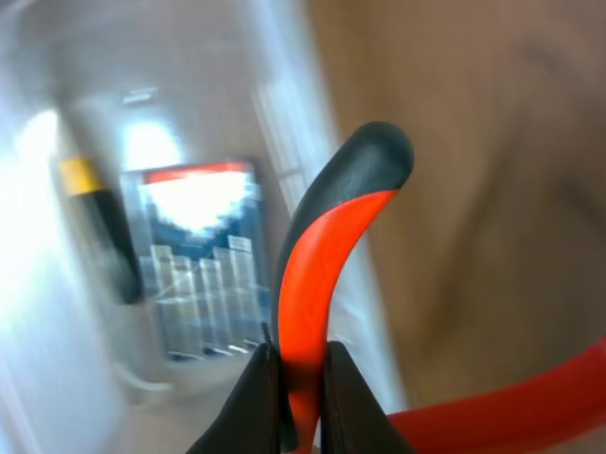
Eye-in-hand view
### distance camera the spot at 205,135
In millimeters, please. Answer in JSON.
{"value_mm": 271}

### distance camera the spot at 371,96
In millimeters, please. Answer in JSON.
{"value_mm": 280}

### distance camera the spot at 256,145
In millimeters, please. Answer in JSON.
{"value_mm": 275}

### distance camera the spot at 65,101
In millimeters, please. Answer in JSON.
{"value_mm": 261}

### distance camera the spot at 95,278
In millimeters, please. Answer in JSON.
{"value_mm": 275}

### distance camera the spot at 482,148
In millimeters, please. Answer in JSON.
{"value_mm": 291}

